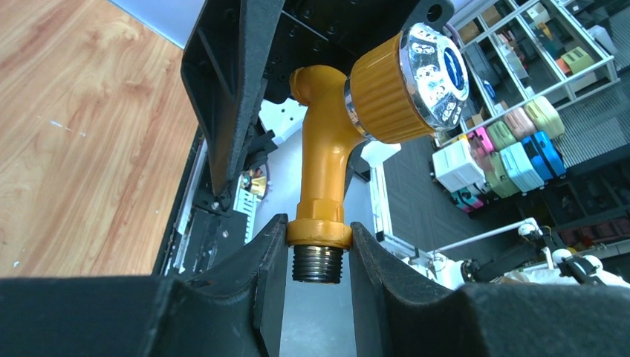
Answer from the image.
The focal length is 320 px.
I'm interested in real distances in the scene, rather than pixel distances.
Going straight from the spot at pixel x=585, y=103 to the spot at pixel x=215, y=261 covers 16.5 feet.
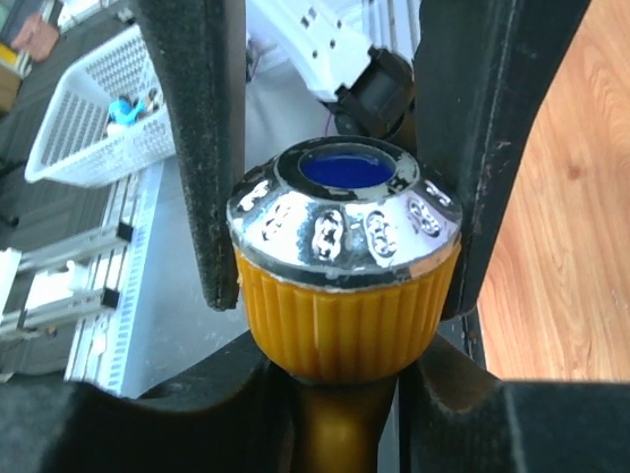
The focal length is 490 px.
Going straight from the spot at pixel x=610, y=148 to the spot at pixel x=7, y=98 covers 13.9 feet.
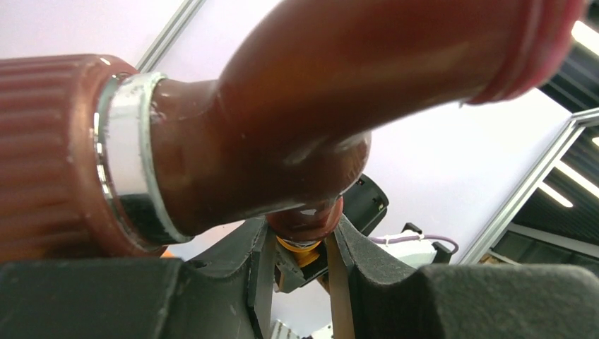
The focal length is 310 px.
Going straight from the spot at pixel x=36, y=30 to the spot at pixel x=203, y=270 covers 3.2 feet.
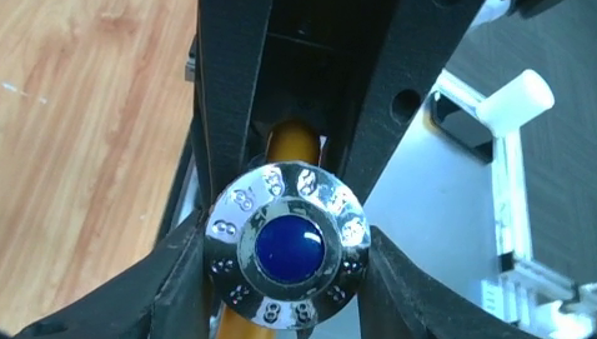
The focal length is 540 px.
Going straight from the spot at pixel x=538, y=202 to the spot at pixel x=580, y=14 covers 7.2 feet.
